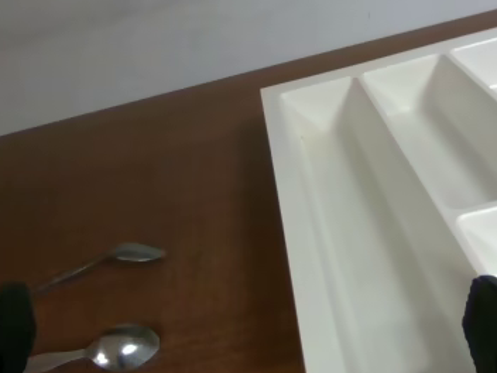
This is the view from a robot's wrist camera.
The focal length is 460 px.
Trimming one side off the image so that the spoon near column 124, row 349 is cut out, which side goes, the right or left?
left

Would the centre of the photo get closer to the white container near column 435, row 194 if the white container near column 435, row 194 were nudged slightly leftward?
yes

